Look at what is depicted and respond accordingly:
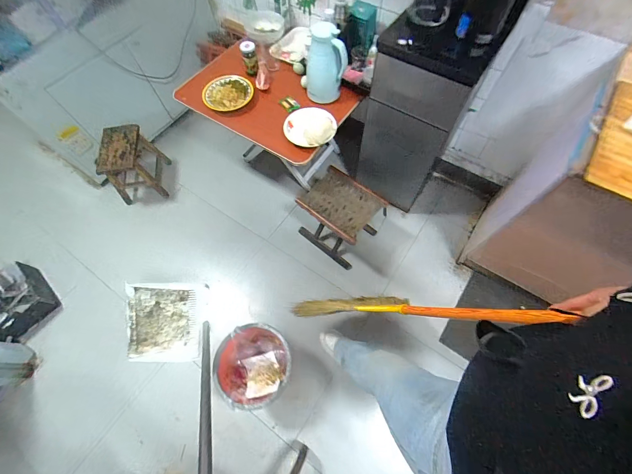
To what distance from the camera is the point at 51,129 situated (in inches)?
49.72

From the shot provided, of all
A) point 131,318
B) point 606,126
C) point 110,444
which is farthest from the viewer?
point 110,444

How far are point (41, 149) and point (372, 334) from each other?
2.027 meters

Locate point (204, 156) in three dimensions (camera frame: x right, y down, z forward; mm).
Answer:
(-613, -443, 1562)

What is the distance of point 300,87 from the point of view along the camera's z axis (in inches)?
44.77

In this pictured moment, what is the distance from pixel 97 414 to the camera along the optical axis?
113.5 centimetres

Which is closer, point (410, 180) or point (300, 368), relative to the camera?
point (300, 368)

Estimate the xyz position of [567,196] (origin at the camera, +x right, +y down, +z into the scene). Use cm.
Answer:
(77.6, -12.5, 87.8)

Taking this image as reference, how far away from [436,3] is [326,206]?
0.721 meters

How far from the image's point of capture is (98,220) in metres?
1.456

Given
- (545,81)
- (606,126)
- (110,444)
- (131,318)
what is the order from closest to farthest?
(606,126)
(131,318)
(545,81)
(110,444)

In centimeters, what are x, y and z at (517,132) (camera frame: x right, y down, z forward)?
(80.4, -41.7, 113.5)

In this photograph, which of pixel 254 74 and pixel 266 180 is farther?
pixel 266 180

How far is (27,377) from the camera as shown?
1156 millimetres

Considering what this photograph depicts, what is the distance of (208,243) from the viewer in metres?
1.380

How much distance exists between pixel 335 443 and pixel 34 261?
153.4 centimetres

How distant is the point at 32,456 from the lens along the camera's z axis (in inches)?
42.56

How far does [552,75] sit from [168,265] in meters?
1.661

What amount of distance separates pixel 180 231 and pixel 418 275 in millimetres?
1169

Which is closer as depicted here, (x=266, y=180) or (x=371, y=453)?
(x=371, y=453)

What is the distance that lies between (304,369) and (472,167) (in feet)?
3.944

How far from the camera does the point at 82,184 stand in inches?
60.28

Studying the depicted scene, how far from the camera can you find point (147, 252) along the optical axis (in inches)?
53.95
